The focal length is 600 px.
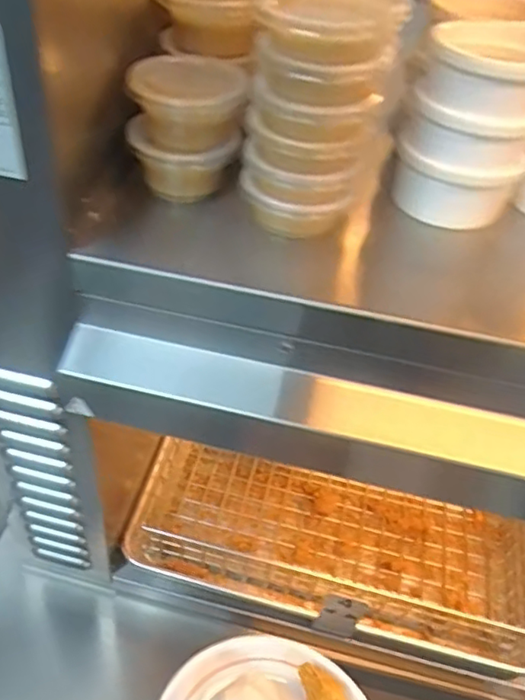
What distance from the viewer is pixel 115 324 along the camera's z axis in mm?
395

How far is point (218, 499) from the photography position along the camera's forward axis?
0.717 meters

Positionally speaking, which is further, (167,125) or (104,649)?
(104,649)

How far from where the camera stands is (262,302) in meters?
0.371

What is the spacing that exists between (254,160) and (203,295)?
0.294 feet

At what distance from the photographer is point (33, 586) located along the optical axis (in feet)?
2.164

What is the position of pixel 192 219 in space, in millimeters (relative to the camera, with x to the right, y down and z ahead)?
(-49, -88, 422)

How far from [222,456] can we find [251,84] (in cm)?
49.1

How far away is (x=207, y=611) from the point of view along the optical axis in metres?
0.660

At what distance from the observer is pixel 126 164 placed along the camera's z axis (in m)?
0.424

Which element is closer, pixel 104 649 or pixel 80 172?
pixel 80 172

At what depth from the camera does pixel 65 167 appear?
1.167ft

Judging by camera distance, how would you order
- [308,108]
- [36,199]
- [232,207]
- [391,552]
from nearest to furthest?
1. [308,108]
2. [232,207]
3. [36,199]
4. [391,552]

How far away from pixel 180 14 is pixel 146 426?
0.286 metres

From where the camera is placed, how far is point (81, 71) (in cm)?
37.9

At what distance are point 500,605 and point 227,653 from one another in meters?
0.306

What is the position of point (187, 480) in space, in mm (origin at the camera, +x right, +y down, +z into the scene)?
(-94, 163, 735)

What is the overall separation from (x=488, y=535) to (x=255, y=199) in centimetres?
53.2

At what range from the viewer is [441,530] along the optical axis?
72.0 cm

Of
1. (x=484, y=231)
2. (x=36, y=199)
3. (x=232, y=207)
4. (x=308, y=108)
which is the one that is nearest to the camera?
(x=308, y=108)

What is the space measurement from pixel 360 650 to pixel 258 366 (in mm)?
404

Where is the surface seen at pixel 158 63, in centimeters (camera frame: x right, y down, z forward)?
(-6.8, -18.3, 40.8)

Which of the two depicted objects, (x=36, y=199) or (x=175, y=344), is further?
(x=36, y=199)
